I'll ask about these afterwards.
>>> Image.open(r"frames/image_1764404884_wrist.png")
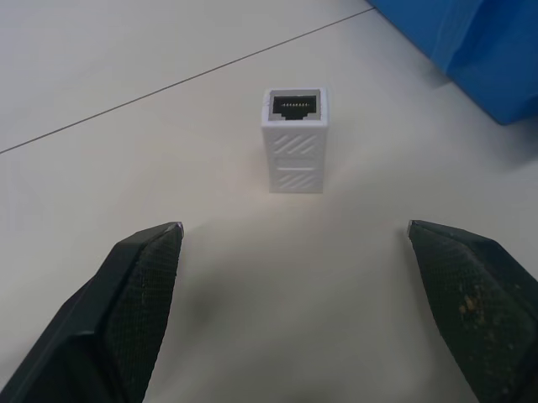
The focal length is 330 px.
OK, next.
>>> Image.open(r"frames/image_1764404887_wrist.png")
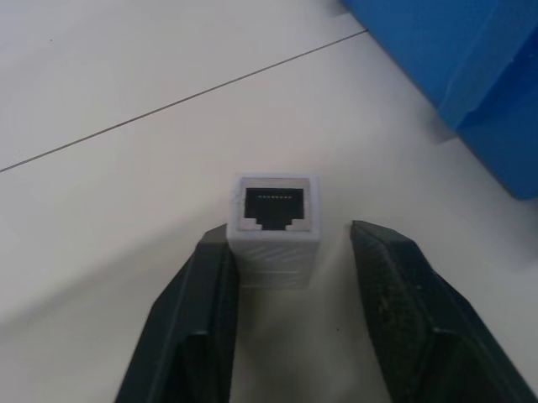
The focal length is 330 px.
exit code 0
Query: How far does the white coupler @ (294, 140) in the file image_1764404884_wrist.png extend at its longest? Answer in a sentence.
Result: Judging from the image, the white coupler @ (294, 140) in the file image_1764404884_wrist.png is about 3.8 centimeters long.
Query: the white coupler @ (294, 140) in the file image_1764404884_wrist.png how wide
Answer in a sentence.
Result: The breadth of the white coupler @ (294, 140) in the file image_1764404884_wrist.png is about 1.9 centimeters.
